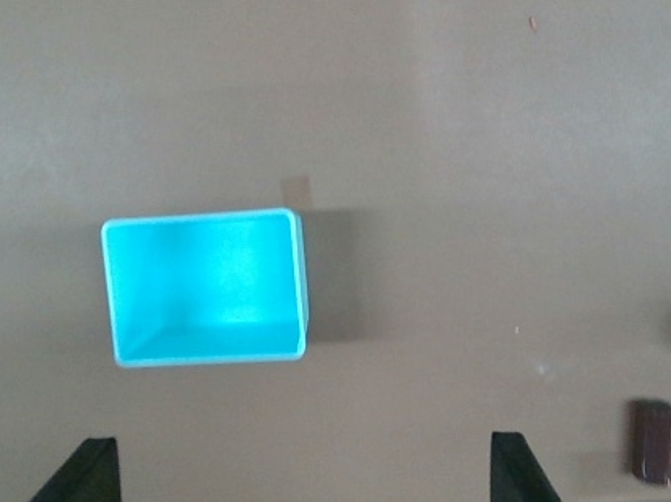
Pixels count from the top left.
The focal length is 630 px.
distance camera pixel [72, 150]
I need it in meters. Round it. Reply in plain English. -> Maybe 0.53m.
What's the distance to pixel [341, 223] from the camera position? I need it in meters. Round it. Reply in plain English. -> Maybe 0.51m.
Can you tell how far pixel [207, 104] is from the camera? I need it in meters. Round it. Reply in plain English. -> Looks like 0.51m.
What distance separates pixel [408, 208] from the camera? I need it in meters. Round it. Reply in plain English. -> Roughly 0.51m from the viewpoint.
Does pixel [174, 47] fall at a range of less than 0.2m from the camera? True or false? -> false
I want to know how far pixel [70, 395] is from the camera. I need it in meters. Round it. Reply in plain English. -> Approximately 0.56m.
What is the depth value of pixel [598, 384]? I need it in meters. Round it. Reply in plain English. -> About 0.52m.
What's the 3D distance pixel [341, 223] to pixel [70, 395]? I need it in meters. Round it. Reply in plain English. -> Roughly 0.28m in a straight line.
